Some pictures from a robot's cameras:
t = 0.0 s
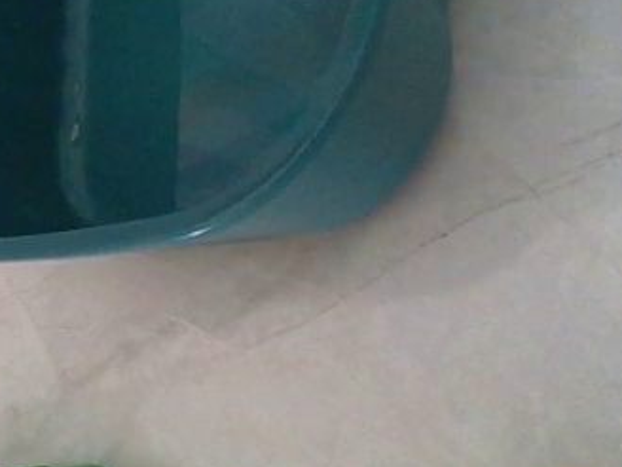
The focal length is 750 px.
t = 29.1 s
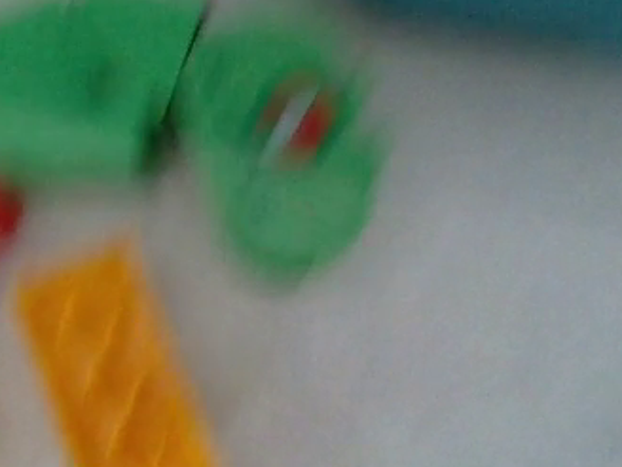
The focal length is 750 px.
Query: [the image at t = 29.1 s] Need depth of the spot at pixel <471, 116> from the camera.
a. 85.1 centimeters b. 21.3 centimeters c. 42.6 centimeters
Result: b.
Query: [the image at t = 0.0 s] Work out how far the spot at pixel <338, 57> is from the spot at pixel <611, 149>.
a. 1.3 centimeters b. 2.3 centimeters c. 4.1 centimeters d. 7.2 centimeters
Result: d.
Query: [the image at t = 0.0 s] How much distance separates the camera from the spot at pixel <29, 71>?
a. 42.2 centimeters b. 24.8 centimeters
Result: b.
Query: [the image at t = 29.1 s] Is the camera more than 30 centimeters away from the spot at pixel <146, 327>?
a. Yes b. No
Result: b.
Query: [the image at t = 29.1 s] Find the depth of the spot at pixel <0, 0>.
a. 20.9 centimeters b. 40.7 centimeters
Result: a.
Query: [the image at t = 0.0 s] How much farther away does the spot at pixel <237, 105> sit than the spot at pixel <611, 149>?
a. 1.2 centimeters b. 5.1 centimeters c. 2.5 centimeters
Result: b.
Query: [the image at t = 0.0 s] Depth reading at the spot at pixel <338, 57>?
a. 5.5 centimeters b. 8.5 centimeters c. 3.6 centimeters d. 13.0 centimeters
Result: d.
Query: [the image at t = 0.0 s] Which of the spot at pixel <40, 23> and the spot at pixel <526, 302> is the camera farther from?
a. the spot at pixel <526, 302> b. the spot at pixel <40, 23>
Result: b.
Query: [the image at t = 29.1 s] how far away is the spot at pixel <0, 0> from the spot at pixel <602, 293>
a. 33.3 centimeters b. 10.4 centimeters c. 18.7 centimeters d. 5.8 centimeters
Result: c.
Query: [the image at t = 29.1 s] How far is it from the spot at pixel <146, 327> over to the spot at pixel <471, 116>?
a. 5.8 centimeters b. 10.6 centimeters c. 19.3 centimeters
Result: b.
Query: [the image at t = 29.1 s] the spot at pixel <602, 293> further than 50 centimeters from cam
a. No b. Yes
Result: a.
